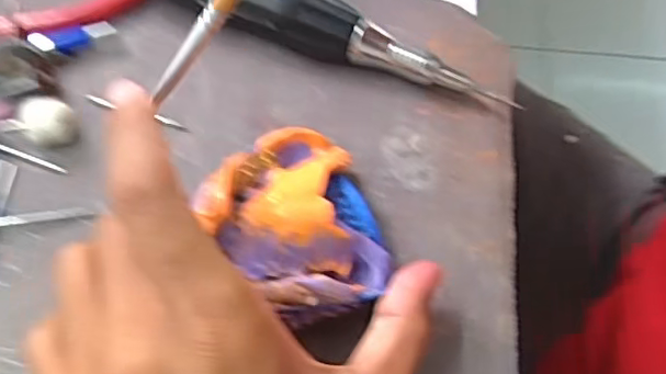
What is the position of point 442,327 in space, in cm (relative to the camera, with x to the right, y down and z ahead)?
(3.9, 5.0, 23.1)

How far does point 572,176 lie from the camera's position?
591mm

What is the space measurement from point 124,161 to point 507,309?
5.73 inches

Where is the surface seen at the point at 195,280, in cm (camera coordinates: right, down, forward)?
(-3.4, 2.3, 15.8)

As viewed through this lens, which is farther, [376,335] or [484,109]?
[484,109]

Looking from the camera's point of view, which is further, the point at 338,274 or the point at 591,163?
the point at 591,163

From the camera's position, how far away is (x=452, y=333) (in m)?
0.230

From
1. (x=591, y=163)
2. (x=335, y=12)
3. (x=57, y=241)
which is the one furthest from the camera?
(x=591, y=163)

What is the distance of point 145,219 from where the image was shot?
0.523ft

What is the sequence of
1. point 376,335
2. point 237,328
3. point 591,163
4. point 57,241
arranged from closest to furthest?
point 237,328 < point 376,335 < point 57,241 < point 591,163

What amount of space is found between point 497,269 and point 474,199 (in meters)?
0.030

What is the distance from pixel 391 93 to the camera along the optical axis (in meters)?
0.278

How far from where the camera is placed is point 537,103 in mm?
608

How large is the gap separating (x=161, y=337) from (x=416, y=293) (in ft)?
0.289

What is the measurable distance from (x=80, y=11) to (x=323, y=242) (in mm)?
163

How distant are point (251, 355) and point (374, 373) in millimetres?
49

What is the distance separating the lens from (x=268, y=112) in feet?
0.894

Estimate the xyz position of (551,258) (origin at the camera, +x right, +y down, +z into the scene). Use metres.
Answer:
(0.178, 0.059, 0.540)

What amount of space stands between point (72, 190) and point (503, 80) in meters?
0.188

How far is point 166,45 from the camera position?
0.285 metres

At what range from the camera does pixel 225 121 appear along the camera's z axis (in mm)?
269

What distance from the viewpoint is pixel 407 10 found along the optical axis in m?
0.304

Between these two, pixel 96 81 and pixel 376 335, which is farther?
pixel 96 81
